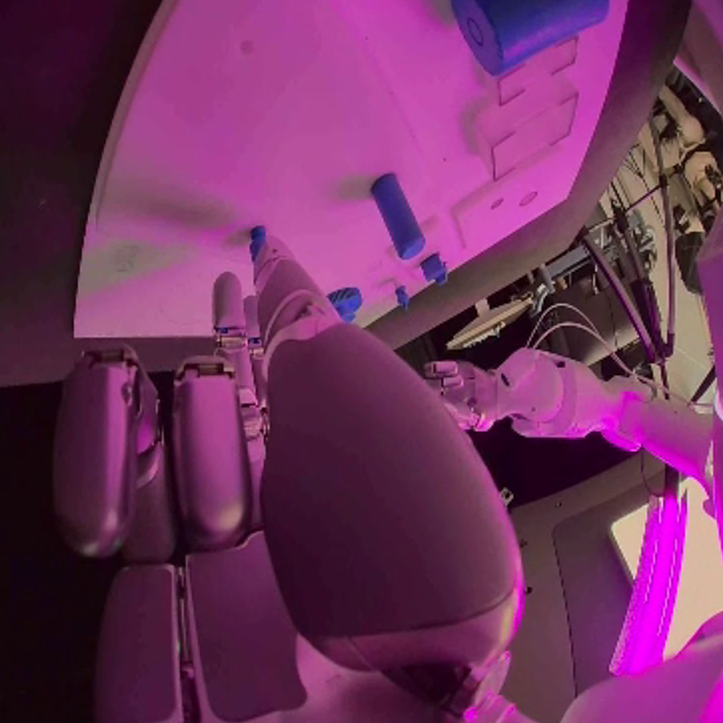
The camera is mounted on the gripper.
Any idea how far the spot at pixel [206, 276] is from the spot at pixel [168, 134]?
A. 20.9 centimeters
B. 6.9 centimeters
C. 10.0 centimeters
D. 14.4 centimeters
C. 10.0 centimeters
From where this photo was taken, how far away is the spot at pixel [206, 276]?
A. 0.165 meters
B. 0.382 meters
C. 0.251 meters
A. 0.165 meters
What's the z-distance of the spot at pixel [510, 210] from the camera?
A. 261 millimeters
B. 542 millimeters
A. 261 millimeters
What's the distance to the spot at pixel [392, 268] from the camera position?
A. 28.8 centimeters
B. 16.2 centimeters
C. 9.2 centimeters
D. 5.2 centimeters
A. 28.8 centimeters
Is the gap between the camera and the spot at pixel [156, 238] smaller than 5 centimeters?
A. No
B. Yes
A. No
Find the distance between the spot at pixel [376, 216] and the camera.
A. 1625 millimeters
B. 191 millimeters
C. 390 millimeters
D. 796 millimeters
B. 191 millimeters
